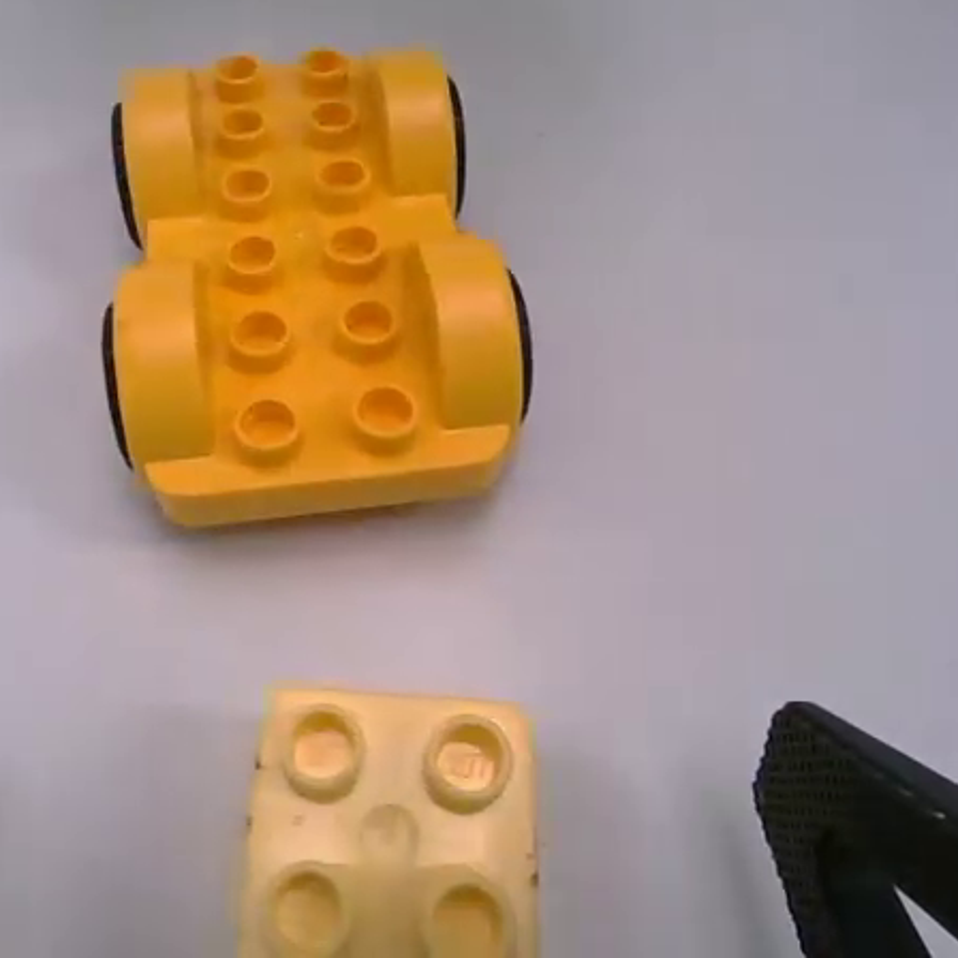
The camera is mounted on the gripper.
pre-approach fingertip alignment for the block @ (390, 841) (centimetres):
0.3 right, then 0.3 down
